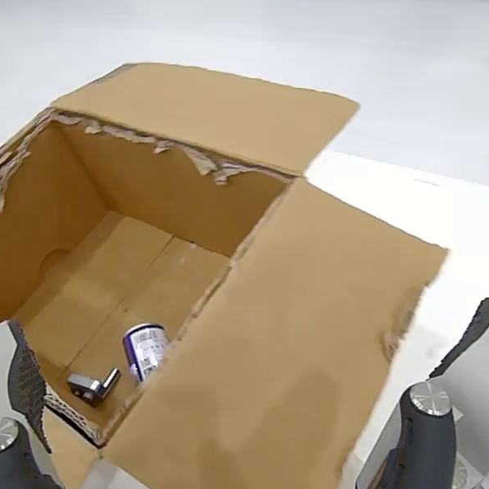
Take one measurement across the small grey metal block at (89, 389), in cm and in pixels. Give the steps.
True size ≈ 4.4 cm
Endpoints: (70, 392), (114, 386)
Size in the image = √((114 - 70)² + (392 - 386)²) = 44 px
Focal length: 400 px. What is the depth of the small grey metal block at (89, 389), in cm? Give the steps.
Depth = focal length × true size / size in the image = 400 × 4.4 / 44 = 40.0 cm
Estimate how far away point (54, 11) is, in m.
2.774
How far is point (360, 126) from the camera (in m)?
1.542
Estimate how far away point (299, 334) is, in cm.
25.3
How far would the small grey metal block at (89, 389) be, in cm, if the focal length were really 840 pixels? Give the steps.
Depth = focal length × true size / size in the image = 840 × 4.4 / 44 = 84.0 cm
